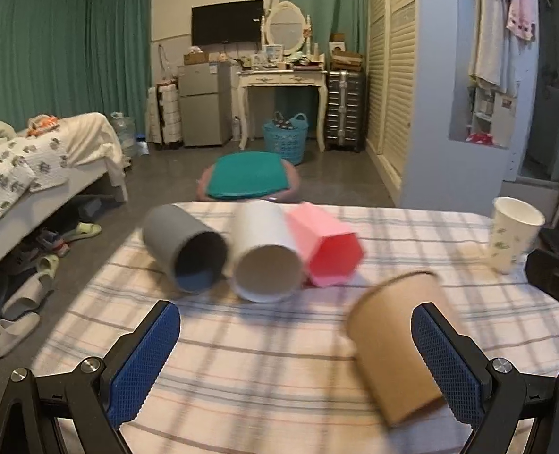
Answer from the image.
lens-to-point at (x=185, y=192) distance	1.79m
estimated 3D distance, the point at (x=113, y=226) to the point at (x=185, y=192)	0.53m
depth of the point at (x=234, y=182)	0.66m
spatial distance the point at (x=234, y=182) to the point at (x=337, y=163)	1.67m
